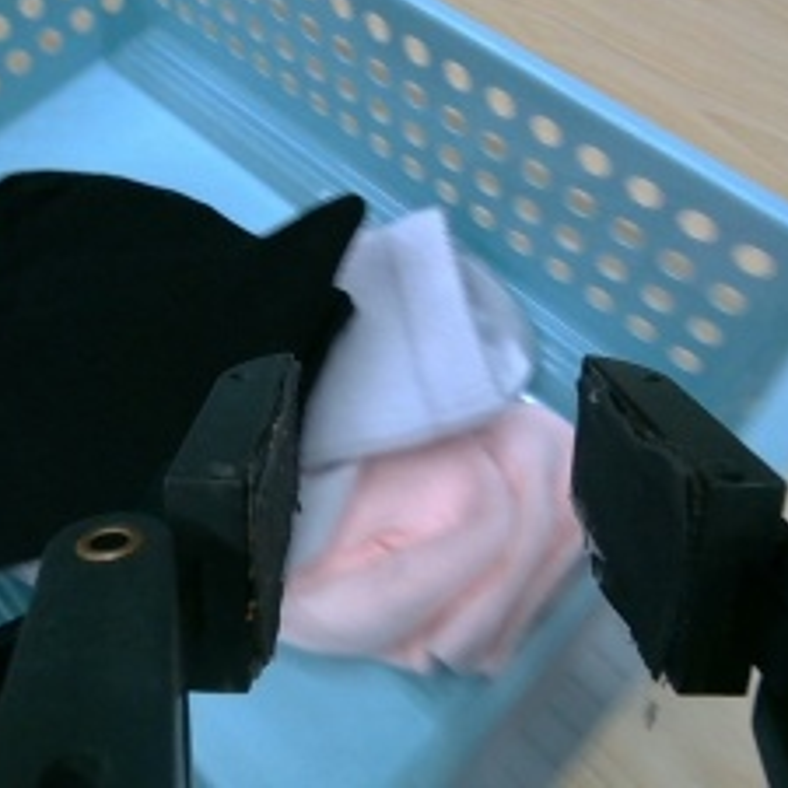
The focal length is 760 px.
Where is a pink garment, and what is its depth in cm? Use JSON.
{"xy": [436, 572], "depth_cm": 19.1}
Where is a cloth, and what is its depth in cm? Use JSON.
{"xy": [22, 422], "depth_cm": 19.7}
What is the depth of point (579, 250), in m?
0.217
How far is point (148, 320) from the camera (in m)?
0.207
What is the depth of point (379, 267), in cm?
23.0
